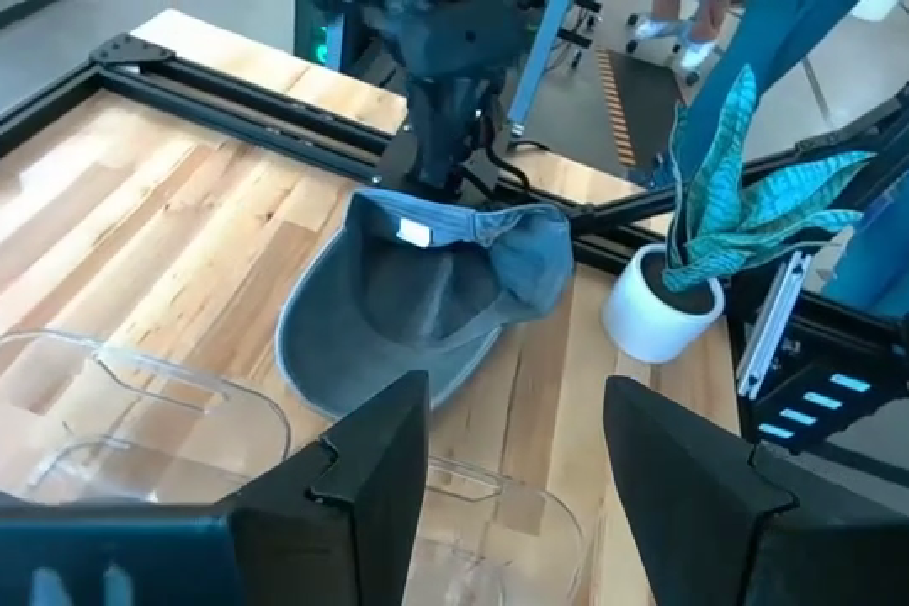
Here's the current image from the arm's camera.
Estimate the distance between the fingertips and the hat near (x=433, y=271). In cm, please. Answer in a sentence. The gap between the jaw tips and the hat near (x=433, y=271) is about 40.2 cm.
